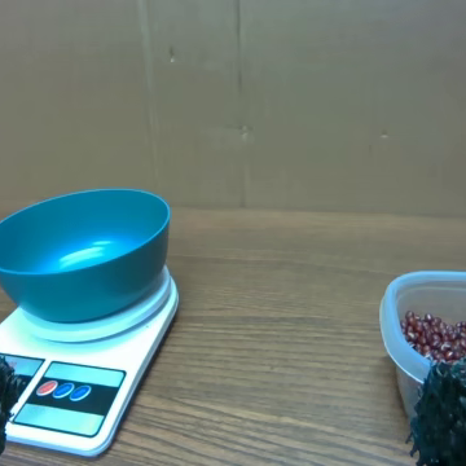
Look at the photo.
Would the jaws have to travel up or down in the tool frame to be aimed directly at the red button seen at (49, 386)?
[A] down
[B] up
A
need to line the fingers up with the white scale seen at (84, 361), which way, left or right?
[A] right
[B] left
B
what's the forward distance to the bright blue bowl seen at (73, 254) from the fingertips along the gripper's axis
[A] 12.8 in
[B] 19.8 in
A
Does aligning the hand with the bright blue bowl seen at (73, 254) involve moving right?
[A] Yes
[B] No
B
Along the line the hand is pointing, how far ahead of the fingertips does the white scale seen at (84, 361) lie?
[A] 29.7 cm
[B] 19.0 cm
B
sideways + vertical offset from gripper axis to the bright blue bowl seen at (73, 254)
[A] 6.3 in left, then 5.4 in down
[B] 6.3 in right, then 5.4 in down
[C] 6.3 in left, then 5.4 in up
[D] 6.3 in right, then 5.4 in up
A
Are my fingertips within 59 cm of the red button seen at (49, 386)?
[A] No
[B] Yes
B
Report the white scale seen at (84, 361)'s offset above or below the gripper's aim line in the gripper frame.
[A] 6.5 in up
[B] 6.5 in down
B
